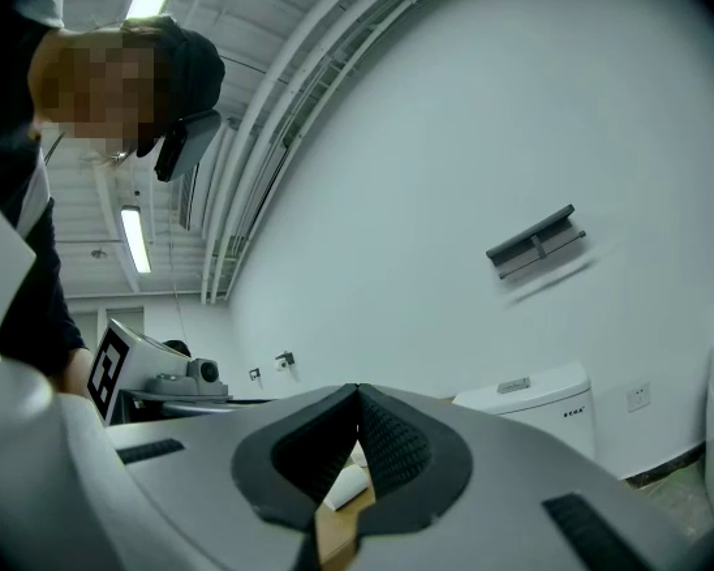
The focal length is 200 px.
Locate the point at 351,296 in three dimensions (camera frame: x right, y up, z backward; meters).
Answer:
(-0.032, -0.060, -1.056)

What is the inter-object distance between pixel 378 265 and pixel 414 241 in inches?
8.37

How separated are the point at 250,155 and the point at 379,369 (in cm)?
175.2

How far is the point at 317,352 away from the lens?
4.274 ft

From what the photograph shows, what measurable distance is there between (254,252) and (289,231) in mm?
916

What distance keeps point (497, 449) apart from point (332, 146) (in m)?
1.490

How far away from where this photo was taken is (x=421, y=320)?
77.0 centimetres

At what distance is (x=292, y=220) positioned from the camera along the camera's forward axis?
151.2 cm

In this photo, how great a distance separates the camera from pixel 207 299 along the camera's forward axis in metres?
3.114

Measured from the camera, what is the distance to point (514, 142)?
1.565ft

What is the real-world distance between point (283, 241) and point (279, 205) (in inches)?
15.24

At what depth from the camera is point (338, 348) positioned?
114.4cm

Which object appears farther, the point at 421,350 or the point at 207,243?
the point at 207,243

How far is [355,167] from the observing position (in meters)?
1.014

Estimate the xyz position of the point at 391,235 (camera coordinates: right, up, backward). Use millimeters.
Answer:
(155, 226, -862)

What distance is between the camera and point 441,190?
689 mm

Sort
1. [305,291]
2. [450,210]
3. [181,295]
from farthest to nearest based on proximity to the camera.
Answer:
[181,295], [305,291], [450,210]

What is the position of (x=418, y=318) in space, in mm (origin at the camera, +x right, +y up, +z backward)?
(253, -136, -777)

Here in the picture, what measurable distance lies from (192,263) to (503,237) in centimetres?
368.6

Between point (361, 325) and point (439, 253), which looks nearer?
point (439, 253)

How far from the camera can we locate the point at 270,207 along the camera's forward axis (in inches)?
73.13

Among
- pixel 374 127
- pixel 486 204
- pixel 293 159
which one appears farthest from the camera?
pixel 293 159
